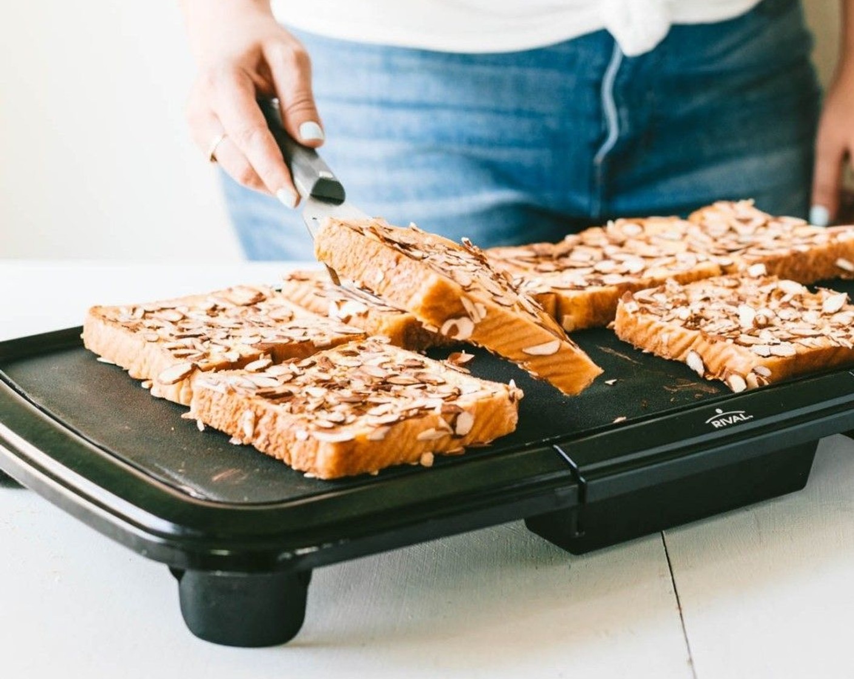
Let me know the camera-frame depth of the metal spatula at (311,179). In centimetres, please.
Depth: 83.5 cm.
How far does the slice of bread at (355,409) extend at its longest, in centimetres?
It's about 13.9 cm long.
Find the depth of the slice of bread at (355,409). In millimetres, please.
It's 710 mm away.
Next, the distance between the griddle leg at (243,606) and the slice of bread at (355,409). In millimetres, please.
About 103 mm, straight-line.
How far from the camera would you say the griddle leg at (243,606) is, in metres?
0.654 m.
